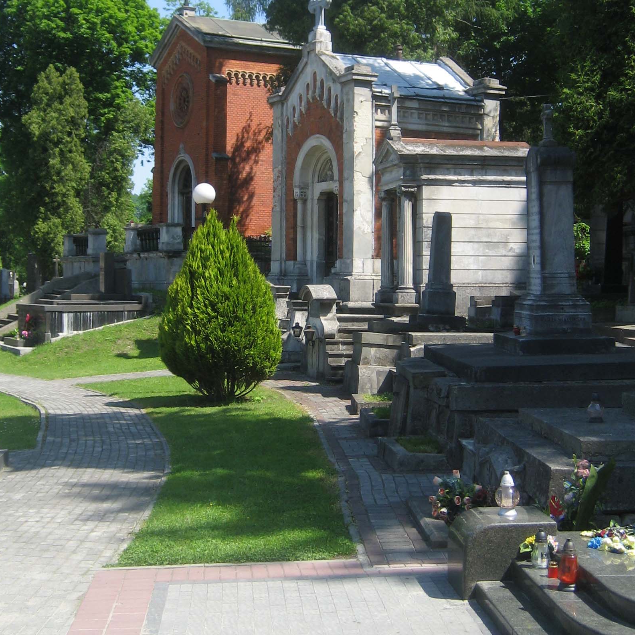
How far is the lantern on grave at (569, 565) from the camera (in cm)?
549.6
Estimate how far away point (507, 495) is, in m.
6.25
